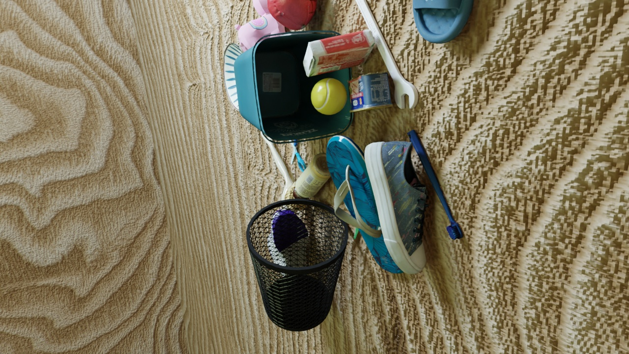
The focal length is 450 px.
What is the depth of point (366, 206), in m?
0.785
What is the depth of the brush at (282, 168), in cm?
117.0
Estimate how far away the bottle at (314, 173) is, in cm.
102.7
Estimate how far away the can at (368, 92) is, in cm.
77.7
